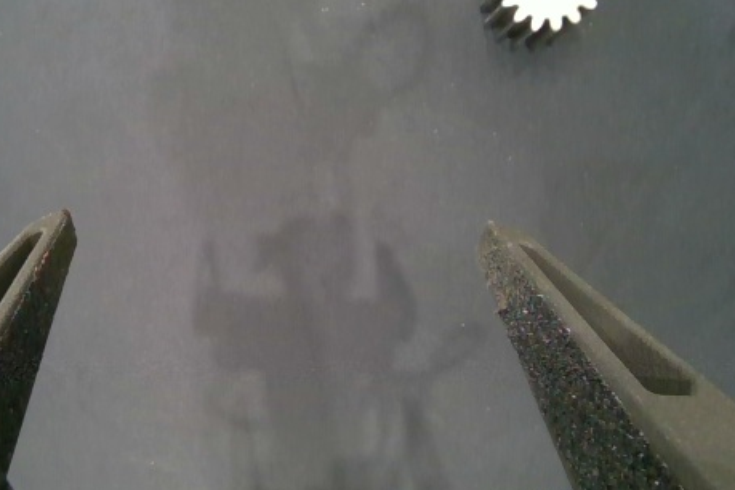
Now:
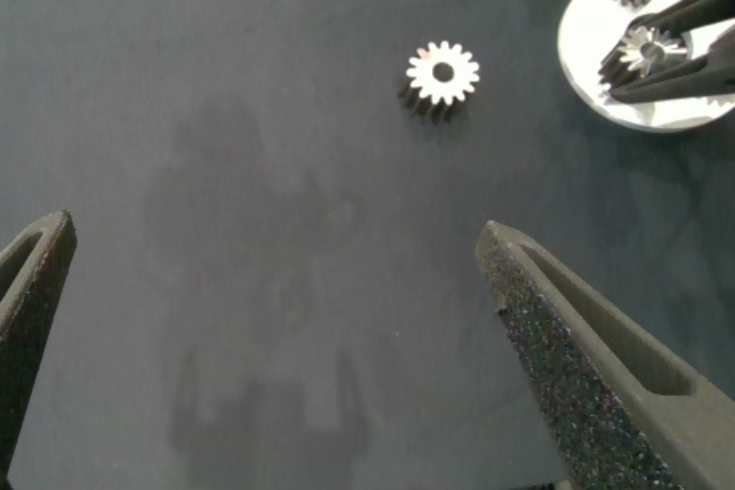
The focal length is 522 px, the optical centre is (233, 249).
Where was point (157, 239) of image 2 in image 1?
[173, 218]
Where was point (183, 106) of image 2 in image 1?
[192, 41]
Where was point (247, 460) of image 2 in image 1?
[288, 459]
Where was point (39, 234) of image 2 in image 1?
on the gripper
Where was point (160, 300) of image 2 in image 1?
[183, 290]
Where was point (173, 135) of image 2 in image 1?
[183, 82]
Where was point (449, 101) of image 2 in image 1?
[556, 25]
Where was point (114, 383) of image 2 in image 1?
[140, 381]
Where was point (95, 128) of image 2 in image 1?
[85, 79]
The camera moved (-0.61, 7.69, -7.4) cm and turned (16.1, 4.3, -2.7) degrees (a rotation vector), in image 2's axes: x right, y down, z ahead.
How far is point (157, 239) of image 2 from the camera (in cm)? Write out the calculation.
Same point in image 1: (173, 218)
Lens distortion: small
With the camera's turn undone = (173, 218) rotated by (-16.1, -4.3, 2.7) degrees = (129, 363)
Shift in y = 363 − 239 = 124 px
Pixels from centre = 363 − 249 = 114 px
Depth = (focal length × move down − pixels from centre × move ahead) ÷ shift = (522 × 7.69 − 114 × (-7.4)) ÷ 124 = (4014.18 − (-843.6)) ÷ 124 = 4857.78 ÷ 124 = 39.2 cm
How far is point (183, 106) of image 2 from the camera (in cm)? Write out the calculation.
Same point in image 1: (192, 41)
Lens distortion: small
With the camera's turn undone = (192, 41) rotated by (-16.1, -4.3, 2.7) degrees = (162, 194)
Shift in y = 194 − 106 = 88 px
Pixels from centre = 194 − 249 = -55 px
Depth = (focal length × move down − pixels from centre × move ahead) ÷ shift = (522 × 7.69 − (-55) × (-7.4)) ÷ 88 = (4014.18 − 407) ÷ 88 = 3607.18 ÷ 88 = 41.0 cm
